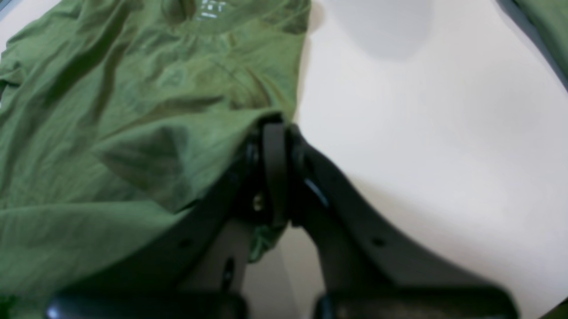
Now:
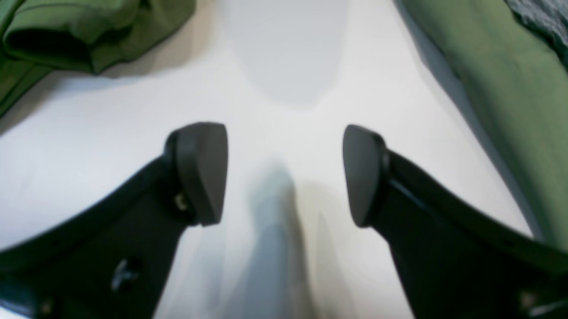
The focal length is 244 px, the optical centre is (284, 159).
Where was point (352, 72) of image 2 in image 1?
[433, 20]
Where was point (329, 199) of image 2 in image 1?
[425, 118]
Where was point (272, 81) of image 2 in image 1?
[366, 37]
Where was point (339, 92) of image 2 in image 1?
[423, 38]
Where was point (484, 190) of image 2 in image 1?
[566, 101]
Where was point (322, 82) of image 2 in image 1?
[407, 32]
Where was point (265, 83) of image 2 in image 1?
[360, 39]
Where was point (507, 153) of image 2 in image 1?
out of view
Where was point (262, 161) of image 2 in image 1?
[367, 95]
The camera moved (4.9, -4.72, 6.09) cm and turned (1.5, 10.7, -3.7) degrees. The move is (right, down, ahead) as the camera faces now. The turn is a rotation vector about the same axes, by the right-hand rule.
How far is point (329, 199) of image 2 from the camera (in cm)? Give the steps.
In image 1: (425, 118)
Lens distortion: small
Without the rotation = (425, 118) rotated by (-1.5, -10.7, 3.7) degrees = (371, 135)
Shift in y = 135 − 199 = -64 px
Pixels from centre = 135 − 159 = -24 px
Depth = (focal length × move down − pixels from centre × move ahead) ÷ shift = (244 × (-4.72) − (-24) × 6.09) ÷ (-64) = (-1151.68 − (-146.16)) ÷ (-64) = -1005.52 ÷ (-64) = 15.7 cm
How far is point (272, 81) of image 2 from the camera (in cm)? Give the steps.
In image 1: (366, 37)
Lens distortion: small
Without the rotation = (366, 37) rotated by (-1.5, -10.7, 3.7) degrees = (324, 54)
Shift in x = 324 − 272 = 52 px
Pixels from centre = 324 − 284 = 40 px
Depth = (focal length × move right − pixels from centre × move ahead) ÷ shift = (244 × 4.9 − 40 × 6.09) ÷ 52 = (1195.6 − 243.6) ÷ 52 = 952 ÷ 52 = 18.3 cm
